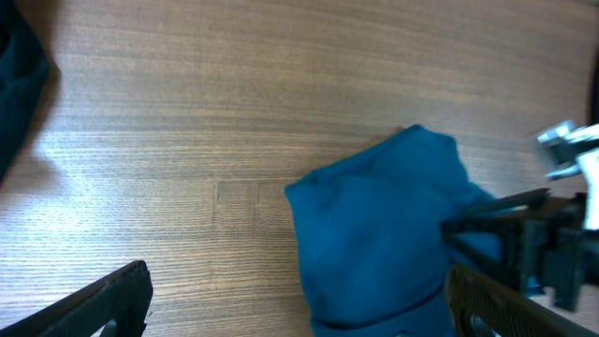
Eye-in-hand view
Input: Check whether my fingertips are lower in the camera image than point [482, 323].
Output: No
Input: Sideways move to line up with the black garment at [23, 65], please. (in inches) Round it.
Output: 8 in left
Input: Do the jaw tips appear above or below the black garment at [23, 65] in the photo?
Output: Below
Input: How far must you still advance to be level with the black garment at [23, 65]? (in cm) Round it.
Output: Approximately 17 cm
